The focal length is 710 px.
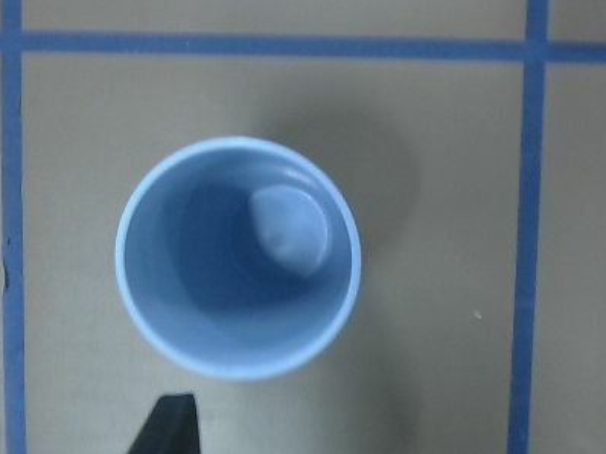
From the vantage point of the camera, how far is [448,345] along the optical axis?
328 millimetres

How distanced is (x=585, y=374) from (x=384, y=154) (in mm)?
139

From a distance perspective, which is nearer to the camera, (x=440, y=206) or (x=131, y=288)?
(x=131, y=288)

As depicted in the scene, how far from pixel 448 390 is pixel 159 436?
0.226 metres

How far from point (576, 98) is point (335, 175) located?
114mm

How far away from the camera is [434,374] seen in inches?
13.00

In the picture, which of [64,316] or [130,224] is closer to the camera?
[130,224]

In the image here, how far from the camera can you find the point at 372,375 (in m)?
0.333

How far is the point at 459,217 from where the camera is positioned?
1.061 feet

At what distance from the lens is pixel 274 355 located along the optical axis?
0.247 m

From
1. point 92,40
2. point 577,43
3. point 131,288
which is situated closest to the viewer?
point 131,288

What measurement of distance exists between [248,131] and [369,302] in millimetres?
96

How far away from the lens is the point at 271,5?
32.5 cm

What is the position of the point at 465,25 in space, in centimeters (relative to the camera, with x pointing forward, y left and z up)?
(31.7, -7.3, 9.1)

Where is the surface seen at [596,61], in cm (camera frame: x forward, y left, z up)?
(31.2, -13.2, 7.4)

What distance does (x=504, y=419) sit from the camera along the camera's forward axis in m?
0.329

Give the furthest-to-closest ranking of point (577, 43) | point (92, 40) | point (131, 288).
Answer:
point (92, 40) → point (577, 43) → point (131, 288)

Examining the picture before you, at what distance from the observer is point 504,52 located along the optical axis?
316 mm

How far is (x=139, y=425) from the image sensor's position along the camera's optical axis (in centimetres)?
34.6

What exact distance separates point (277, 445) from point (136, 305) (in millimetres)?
136

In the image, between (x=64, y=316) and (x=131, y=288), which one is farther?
(x=64, y=316)

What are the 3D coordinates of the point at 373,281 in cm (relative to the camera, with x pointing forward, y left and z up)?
(33.0, -3.3, -2.5)

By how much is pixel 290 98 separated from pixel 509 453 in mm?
195
